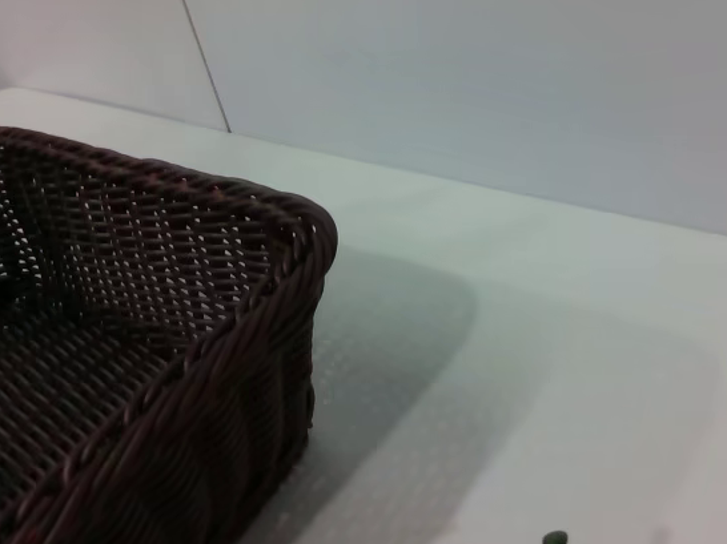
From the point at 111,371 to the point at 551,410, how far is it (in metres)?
0.246

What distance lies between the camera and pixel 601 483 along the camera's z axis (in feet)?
1.139

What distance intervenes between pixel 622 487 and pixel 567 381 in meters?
0.066

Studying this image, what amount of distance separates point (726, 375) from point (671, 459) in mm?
60

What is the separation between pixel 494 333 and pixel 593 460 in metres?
0.096

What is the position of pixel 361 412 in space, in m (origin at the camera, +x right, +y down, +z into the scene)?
(-0.001, 0.071, 0.402)

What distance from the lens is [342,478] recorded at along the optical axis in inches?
14.64

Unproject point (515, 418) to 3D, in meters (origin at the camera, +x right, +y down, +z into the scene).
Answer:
(0.073, 0.070, 0.383)

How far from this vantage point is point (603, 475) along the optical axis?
1.149ft

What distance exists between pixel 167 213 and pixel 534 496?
22.0 cm

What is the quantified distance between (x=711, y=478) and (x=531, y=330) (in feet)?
0.393

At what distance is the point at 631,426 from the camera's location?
368 millimetres

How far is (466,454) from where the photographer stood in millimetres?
371

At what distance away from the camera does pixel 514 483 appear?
0.354m

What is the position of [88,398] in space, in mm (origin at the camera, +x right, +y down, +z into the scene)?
(-151, 70, 450)

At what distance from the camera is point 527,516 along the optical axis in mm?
341

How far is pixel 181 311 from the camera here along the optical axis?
0.429 m

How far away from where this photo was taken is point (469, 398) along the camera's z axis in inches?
15.65
